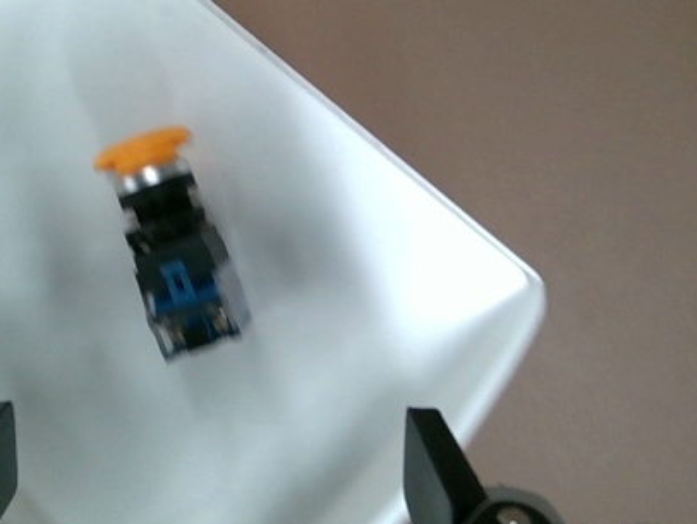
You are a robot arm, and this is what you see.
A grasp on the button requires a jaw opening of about 3.2 cm.
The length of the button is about 8.0 cm.
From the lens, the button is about 23.5 cm away.
